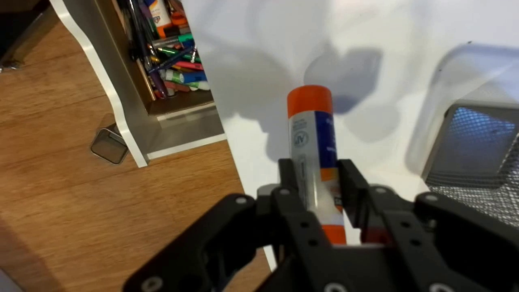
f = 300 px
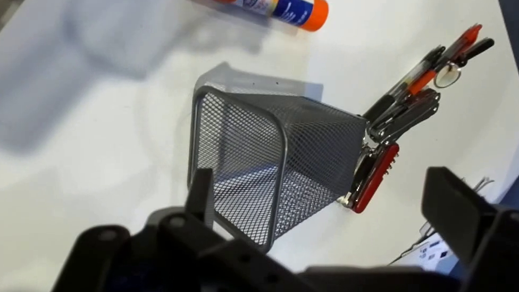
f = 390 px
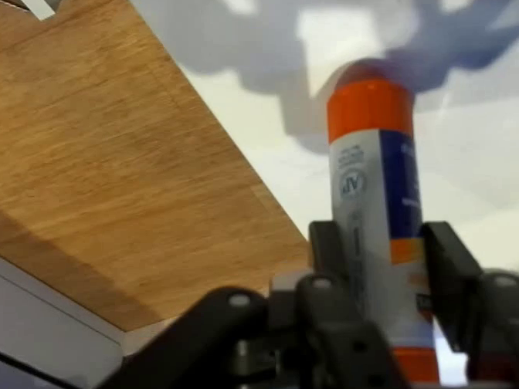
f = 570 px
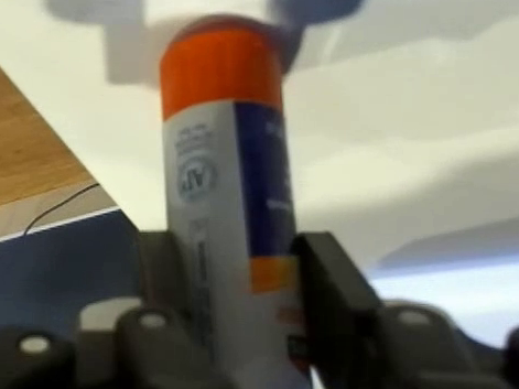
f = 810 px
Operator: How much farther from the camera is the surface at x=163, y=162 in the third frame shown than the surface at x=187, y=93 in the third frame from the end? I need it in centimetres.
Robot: 101.3 centimeters
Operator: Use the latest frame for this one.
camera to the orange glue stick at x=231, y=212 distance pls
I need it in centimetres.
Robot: 16.0 centimeters
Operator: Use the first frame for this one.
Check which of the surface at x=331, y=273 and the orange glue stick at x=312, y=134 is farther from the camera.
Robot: the orange glue stick at x=312, y=134
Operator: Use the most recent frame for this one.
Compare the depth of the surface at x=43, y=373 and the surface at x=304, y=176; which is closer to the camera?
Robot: the surface at x=43, y=373
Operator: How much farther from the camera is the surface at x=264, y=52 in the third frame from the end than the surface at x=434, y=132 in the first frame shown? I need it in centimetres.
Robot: 7.5 centimeters
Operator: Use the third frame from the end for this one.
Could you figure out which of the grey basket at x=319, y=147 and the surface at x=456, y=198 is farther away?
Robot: the grey basket at x=319, y=147
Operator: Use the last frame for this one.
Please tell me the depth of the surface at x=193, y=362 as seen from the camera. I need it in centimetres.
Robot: 10.8 centimeters
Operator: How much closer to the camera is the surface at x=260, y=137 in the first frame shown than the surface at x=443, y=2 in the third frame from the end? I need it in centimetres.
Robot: 17.9 centimeters
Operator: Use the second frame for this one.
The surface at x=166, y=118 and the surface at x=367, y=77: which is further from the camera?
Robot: the surface at x=367, y=77
